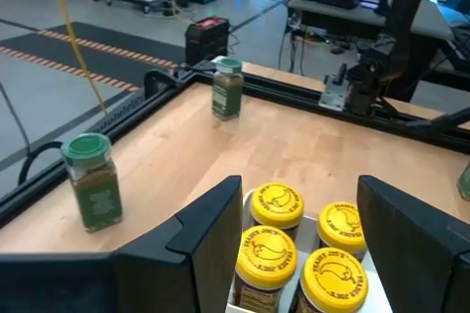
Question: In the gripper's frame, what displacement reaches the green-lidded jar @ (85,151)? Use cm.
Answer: It's 19.4 centimetres to the left, 6.5 centimetres down and 19.7 centimetres forward in the gripper's frame.

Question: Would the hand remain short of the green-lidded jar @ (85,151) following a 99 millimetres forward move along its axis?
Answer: Yes.

